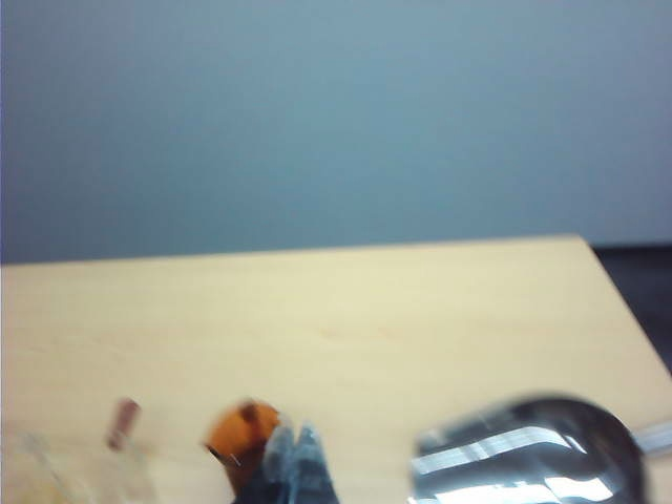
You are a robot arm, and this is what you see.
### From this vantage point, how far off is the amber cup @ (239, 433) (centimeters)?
41.1 cm

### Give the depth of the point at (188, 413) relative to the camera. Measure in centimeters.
49.7 cm

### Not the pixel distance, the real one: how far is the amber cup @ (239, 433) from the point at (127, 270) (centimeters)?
46.1 cm

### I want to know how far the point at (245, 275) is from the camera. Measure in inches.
28.2 in

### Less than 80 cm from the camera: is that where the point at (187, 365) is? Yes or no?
yes

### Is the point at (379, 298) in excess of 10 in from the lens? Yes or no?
yes

